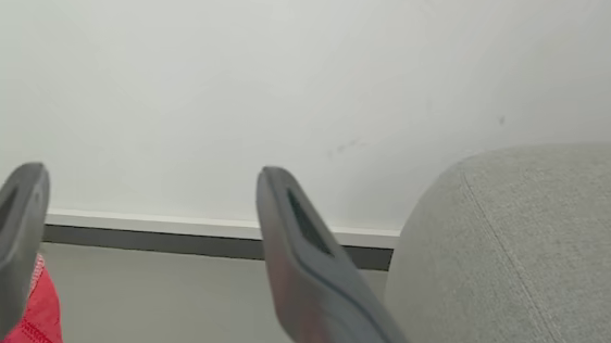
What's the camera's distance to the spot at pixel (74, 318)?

The spot at pixel (74, 318) sits about 28.6 inches away.

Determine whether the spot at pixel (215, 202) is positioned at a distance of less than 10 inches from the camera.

No

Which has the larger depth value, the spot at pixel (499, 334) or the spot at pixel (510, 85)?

The spot at pixel (510, 85) is the farther one.

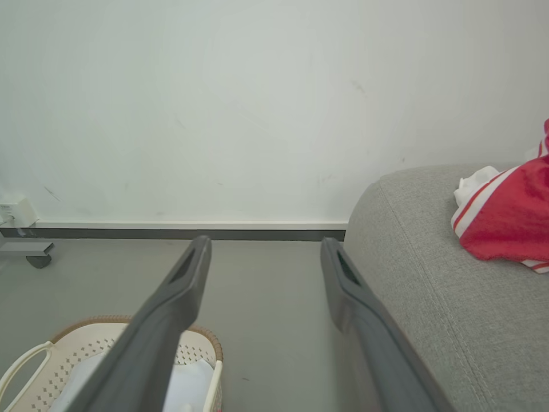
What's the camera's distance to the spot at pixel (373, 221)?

The spot at pixel (373, 221) sits about 16.1 inches away.

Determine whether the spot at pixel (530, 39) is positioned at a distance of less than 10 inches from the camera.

No

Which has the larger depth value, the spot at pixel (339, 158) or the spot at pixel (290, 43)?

The spot at pixel (339, 158) is the farther one.

